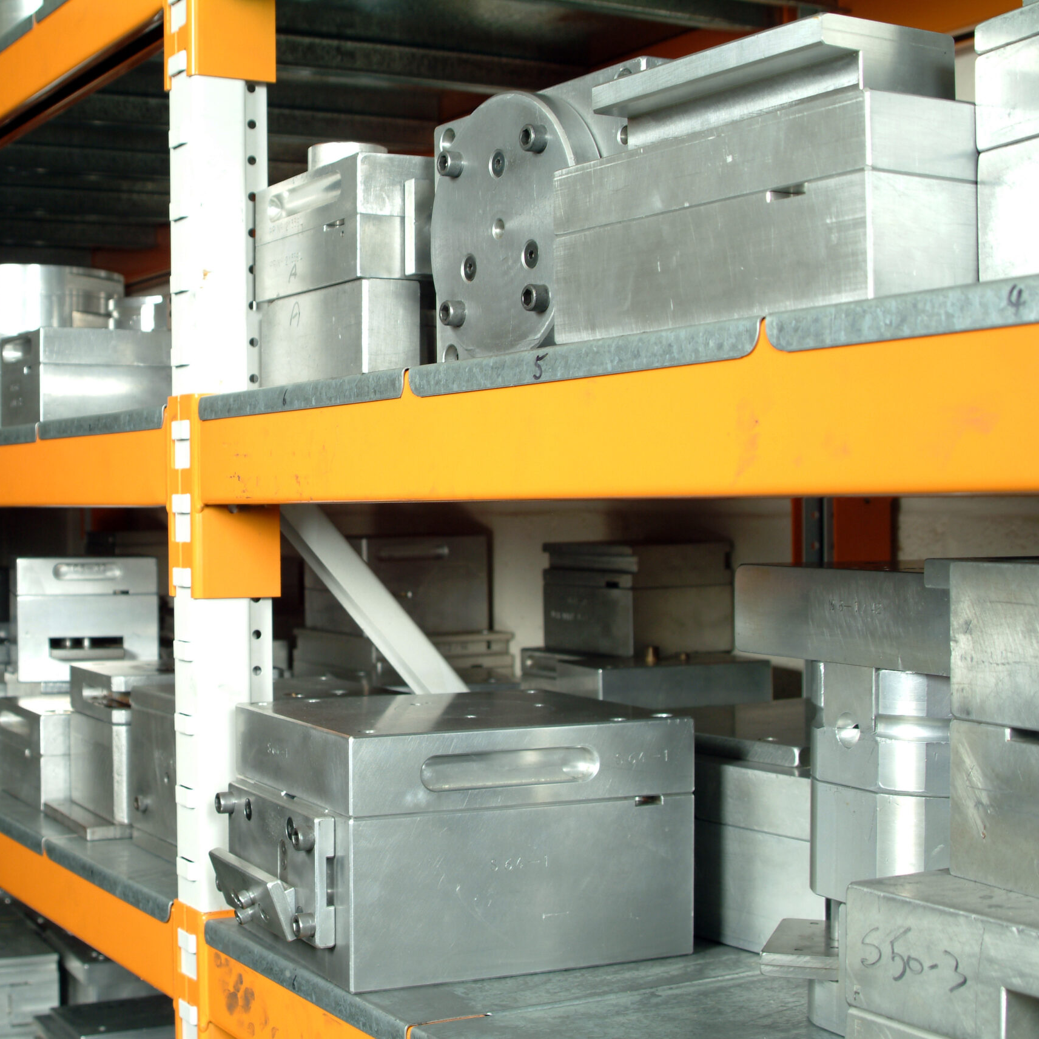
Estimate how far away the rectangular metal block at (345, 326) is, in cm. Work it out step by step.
Endpoints: (259, 342), (433, 317)
True size ≈ 11.0 cm
Apparent size = √((433 − 259)² + (342 − 317)²) = 176 px
Focal length ≈ 1810 px
Depth = focal length × true size ÷ apparent size = 1810 × 11.0 ÷ 176 = 113.1 cm
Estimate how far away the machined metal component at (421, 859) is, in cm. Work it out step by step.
Endpoints: (209, 853), (692, 832)
True size ≈ 31.2 cm
Apparent size = √((692 − 209)² + (853 − 832)²) = 483 px
Depth = focal length × true size ÷ apparent size = 1810 × 31.2 ÷ 483 = 116.9 cm
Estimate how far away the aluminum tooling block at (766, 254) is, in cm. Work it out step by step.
Endpoints: (556, 282), (976, 216)
True size ≈ 18.3 cm
Apparent size = √((976 − 556)² + (282 − 216)²) = 425 px
Depth = focal length × true size ÷ apparent size = 1810 × 18.3 ÷ 425 = 77.9 cm
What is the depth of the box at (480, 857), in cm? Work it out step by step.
Endpoints: (209, 854), (693, 833)
True size ≈ 31.2 cm
Apparent size = √((693 − 209)² + (854 − 833)²) = 484 px
Depth = focal length × true size ÷ apparent size = 1810 × 31.2 ÷ 484 = 116.7 cm
